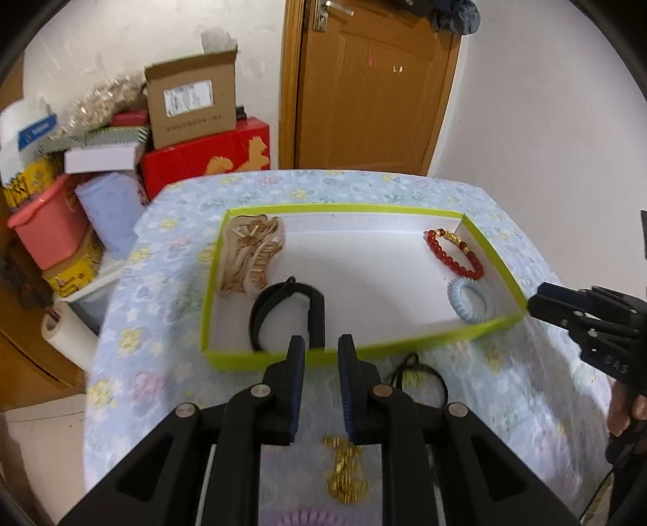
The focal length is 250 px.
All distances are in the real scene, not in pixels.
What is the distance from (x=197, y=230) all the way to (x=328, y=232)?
14.8 centimetres

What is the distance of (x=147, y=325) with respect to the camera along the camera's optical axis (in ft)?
0.563

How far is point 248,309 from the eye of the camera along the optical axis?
19.1cm

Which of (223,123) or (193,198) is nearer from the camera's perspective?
(193,198)

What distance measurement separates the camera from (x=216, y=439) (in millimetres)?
63

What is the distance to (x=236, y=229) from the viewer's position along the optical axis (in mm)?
188

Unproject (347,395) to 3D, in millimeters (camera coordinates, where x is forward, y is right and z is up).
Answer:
(80, 10, -41)

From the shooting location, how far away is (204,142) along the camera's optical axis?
0.561m

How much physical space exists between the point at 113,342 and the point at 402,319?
25.2 centimetres

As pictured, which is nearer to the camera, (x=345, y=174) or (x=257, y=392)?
(x=257, y=392)

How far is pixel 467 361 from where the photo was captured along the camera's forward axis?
0.174 meters

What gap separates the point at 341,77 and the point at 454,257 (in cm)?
84.8

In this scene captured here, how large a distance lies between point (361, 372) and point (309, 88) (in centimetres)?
92.9

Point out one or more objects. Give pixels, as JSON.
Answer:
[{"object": "light blue coil tie", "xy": [454, 297]}, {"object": "pink bin", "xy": [45, 227]}, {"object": "red bead bracelet", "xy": [441, 253]}, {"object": "black band", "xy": [316, 316]}]

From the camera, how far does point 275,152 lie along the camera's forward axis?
2.841 ft

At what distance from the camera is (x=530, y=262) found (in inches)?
10.88

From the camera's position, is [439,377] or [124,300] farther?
[124,300]

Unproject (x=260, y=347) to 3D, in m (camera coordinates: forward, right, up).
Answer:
(0.167, -0.042, -0.049)
